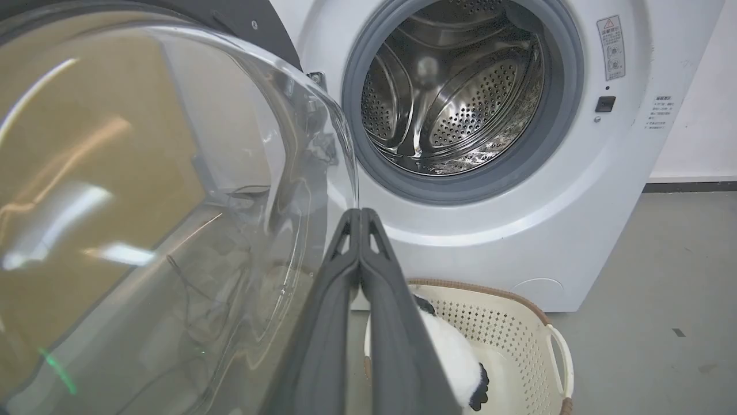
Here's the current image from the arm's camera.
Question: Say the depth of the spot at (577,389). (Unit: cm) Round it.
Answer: Approximately 50 centimetres

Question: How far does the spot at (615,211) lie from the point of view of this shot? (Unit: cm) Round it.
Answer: Approximately 46 centimetres

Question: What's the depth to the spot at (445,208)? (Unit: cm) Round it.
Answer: Approximately 50 centimetres

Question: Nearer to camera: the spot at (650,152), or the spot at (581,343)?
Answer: The spot at (650,152)

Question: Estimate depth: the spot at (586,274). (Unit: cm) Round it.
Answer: Approximately 54 centimetres

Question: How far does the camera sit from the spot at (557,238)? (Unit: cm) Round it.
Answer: Approximately 50 centimetres

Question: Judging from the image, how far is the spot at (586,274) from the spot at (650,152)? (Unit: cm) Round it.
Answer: Approximately 26 centimetres

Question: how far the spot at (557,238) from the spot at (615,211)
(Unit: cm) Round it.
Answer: Approximately 10 centimetres

